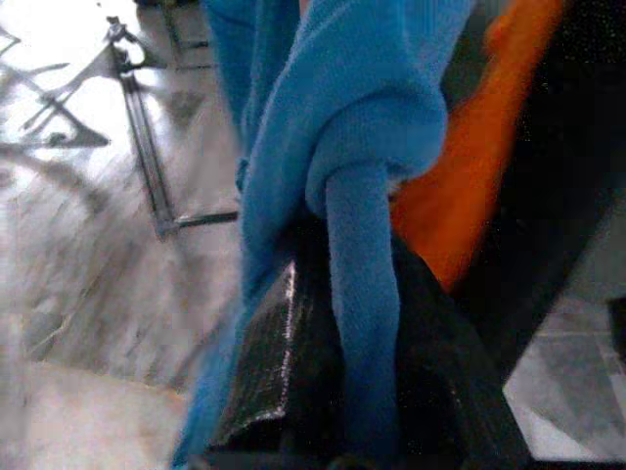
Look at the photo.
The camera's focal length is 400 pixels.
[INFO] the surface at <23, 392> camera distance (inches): 27.3
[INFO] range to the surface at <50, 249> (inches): 34.1
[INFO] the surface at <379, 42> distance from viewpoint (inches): 2.5
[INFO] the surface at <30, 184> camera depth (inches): 38.2
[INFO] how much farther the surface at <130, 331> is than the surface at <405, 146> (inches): 27.4
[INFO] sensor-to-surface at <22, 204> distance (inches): 36.8
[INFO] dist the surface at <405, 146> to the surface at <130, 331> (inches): 32.0
